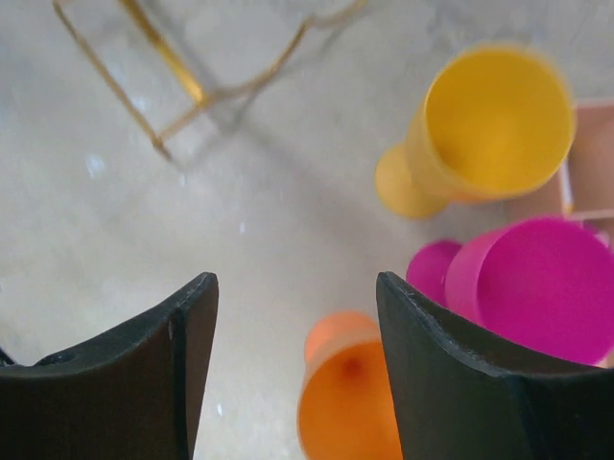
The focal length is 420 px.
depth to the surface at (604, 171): 33.8 cm.
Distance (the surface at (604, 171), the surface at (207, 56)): 36.1 cm.
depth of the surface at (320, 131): 39.3 cm.
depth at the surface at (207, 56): 39.7 cm.
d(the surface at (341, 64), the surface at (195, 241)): 21.6 cm.
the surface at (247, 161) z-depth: 38.9 cm.
